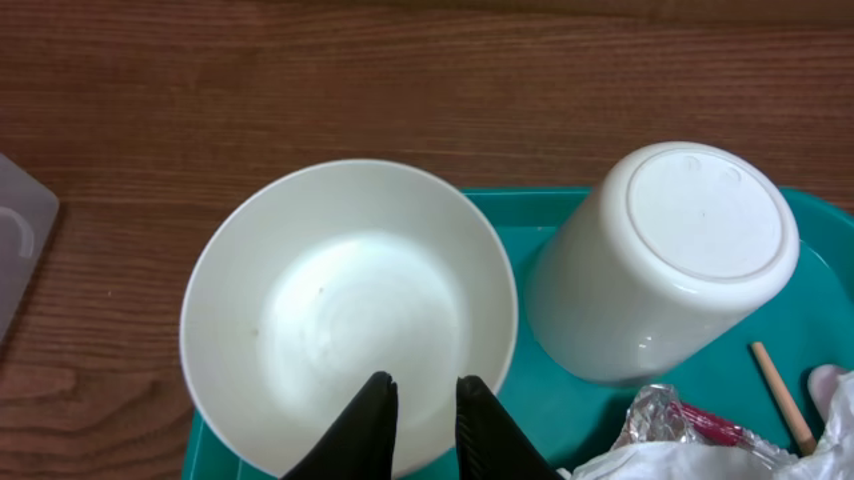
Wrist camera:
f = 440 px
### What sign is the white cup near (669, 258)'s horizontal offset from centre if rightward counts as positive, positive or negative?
positive

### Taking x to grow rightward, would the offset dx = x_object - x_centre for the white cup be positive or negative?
positive

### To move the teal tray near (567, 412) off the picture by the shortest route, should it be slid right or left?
right

